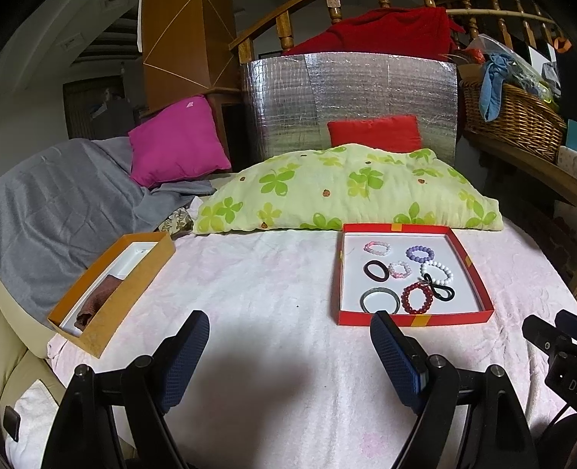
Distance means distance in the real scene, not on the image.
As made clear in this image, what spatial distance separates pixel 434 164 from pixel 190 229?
0.823 m

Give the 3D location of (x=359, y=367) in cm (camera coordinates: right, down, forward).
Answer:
(9.3, 17.2, 26.1)

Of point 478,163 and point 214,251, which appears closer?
point 214,251

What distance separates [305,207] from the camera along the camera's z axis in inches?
22.22

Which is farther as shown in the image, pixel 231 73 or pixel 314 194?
pixel 231 73

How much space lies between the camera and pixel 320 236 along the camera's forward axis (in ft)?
1.816

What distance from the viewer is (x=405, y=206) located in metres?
0.520

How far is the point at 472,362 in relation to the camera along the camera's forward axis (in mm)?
216

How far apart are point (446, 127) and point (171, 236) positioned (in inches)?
47.26

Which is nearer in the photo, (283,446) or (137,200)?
(283,446)

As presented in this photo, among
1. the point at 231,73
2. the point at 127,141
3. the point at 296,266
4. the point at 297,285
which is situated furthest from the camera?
the point at 231,73

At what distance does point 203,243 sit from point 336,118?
2.669ft

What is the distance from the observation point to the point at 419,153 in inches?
28.94

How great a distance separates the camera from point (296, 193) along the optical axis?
0.577 metres

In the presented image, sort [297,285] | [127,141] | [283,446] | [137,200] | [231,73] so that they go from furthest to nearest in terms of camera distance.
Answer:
[231,73], [127,141], [137,200], [297,285], [283,446]

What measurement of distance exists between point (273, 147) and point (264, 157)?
72 millimetres

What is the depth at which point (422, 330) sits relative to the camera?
287 millimetres

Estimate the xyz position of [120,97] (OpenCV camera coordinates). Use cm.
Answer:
(-310.8, -262.9, 297.2)

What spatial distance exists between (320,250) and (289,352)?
0.250 m

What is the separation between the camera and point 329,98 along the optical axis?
937 millimetres

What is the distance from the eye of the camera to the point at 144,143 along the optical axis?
30.35 inches

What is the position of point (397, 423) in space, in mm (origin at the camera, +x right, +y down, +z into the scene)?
(127, 215, 183)

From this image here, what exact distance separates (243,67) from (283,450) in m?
1.319
